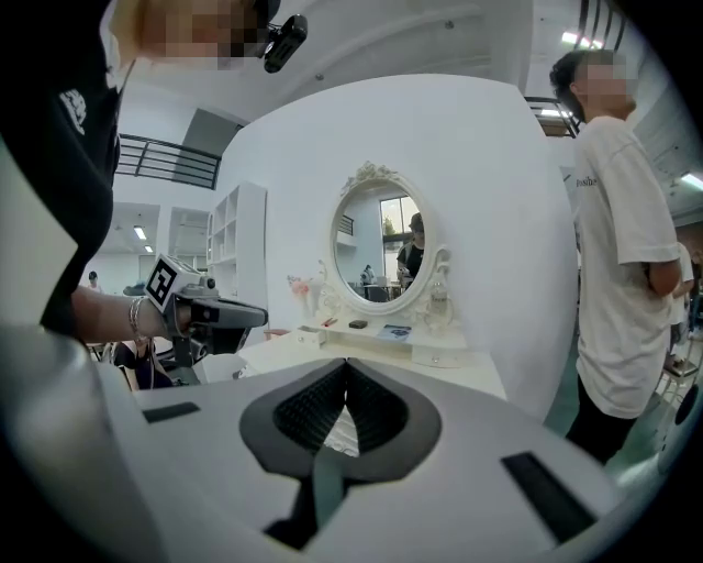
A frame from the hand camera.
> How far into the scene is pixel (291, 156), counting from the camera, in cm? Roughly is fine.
About 115 centimeters
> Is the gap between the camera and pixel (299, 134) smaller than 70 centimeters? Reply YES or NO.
NO
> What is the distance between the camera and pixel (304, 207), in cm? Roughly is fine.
About 106 centimeters
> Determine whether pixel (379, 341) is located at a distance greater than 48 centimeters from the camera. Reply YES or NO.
YES
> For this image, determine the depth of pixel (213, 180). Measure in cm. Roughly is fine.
About 254 centimeters
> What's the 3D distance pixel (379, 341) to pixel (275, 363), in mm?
About 447 millimeters
